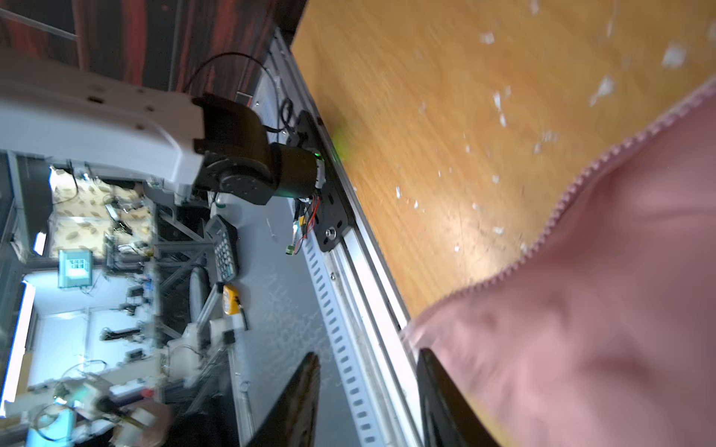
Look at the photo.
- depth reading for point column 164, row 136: 0.203 m
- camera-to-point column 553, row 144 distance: 0.161 m
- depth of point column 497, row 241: 0.185 m
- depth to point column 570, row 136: 0.155 m
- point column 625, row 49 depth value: 0.138 m
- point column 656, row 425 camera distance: 0.126 m
